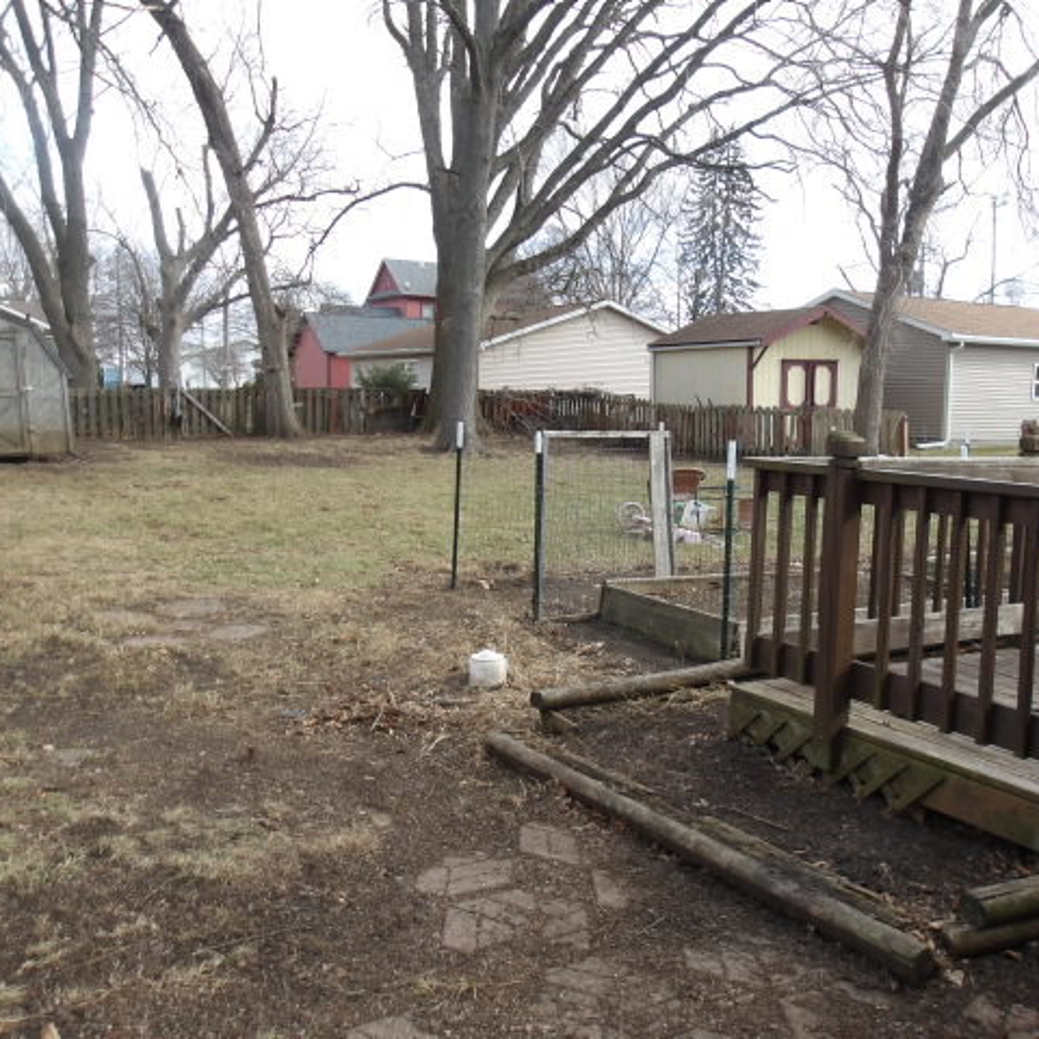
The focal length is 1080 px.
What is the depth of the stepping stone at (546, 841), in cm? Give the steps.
Edges: (518, 838), (580, 854)
Actual size ≈ 20.6 cm
Size in pixels = √((580 - 518)² + (854 - 838)²) = 64 px
Depth = focal length · actual size / size in pixels = 1080 · 20.6 / 64 = 347.6 cm
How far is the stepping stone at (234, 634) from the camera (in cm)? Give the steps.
Edges: (209, 633), (265, 633)
Actual size ≈ 32.0 cm
Size in pixels = 265 - 209 = 56 px
Depth = focal length · actual size / size in pixels = 1080 · 32.0 / 56 = 617.1 cm
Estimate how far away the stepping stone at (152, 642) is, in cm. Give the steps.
Edges: (124, 641), (188, 644)
Actual size ≈ 35.8 cm
Size in pixels = √((188 - 124)² + (644 - 641)²) = 64 px
Depth = focal length · actual size / size in pixels = 1080 · 35.8 / 64 = 604.1 cm
